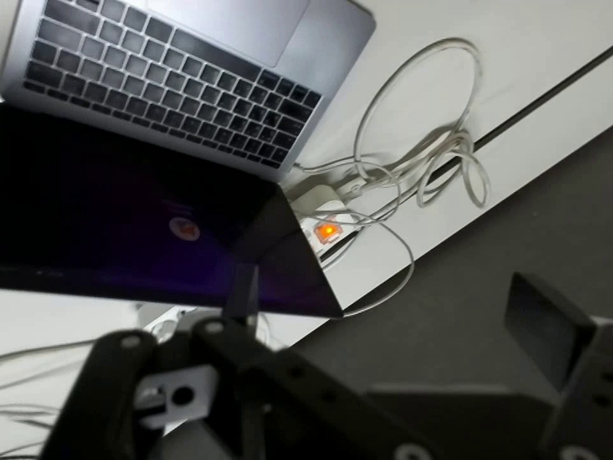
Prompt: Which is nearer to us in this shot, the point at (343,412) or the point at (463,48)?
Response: Should be the point at (343,412).

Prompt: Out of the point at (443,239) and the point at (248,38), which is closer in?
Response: The point at (248,38) sits closer.

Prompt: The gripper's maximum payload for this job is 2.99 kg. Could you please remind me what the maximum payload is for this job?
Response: 2.99 kg

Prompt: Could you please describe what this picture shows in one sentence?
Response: An open laptop with a dark screen sits on a white surface beside tangled pale cables and a glowing orange light, with black gripper parts in the foreground.

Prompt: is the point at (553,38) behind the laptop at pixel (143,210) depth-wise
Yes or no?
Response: Yes.

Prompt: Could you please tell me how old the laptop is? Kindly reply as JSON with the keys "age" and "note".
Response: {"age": null, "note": "The laptop's age can't be told from the photo."}

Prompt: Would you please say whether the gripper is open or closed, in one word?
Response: Open

